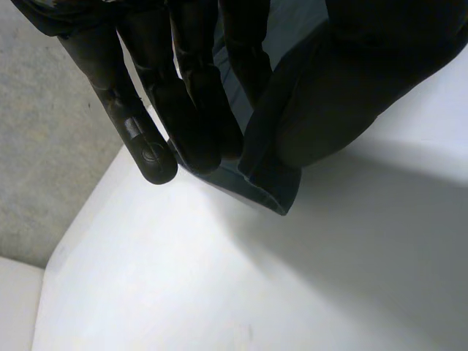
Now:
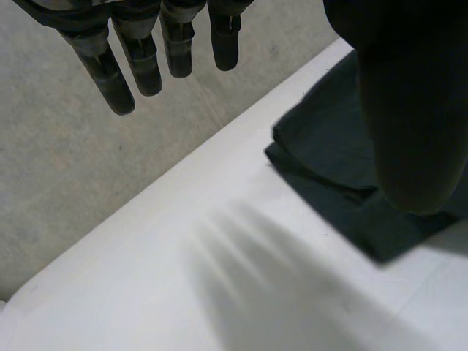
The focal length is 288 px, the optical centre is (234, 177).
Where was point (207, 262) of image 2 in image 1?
[184, 173]
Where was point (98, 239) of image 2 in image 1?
[100, 194]
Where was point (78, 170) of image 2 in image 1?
[59, 137]
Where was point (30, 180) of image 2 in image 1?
[18, 159]
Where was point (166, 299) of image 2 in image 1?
[158, 212]
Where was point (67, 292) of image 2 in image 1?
[86, 241]
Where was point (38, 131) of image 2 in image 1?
[4, 110]
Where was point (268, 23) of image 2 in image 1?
out of view
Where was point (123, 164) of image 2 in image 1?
[100, 121]
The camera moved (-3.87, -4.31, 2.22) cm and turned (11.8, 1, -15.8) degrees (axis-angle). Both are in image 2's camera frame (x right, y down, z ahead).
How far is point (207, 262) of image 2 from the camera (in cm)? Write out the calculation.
In image 1: (184, 173)
Lens distortion: small
With the camera's turn undone = (184, 173) rotated by (-11.8, -1, 15.8) degrees = (173, 218)
Shift in y = 218 − 262 = -44 px
Pixels from centre = 218 − 177 = 41 px
Depth = (focal length × move down − pixels from centre × move ahead) ÷ shift = (288 × (-4.31) − 41 × 2.22) ÷ (-44) = (-1241.28 − 91.02) ÷ (-44) = -1332.3 ÷ (-44) = 30.3 cm
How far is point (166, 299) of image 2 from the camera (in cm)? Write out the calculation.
In image 1: (158, 212)
Lens distortion: small
With the camera's turn undone = (158, 212) rotated by (-11.8, -1, 15.8) degrees = (134, 250)
Shift in y = 250 − 299 = -49 px
Pixels from centre = 250 − 177 = 73 px
Depth = (focal length × move down − pixels from centre × move ahead) ÷ shift = (288 × (-4.31) − 73 × 2.22) ÷ (-49) = (-1241.28 − 162.06) ÷ (-49) = -1403.34 ÷ (-49) = 28.6 cm
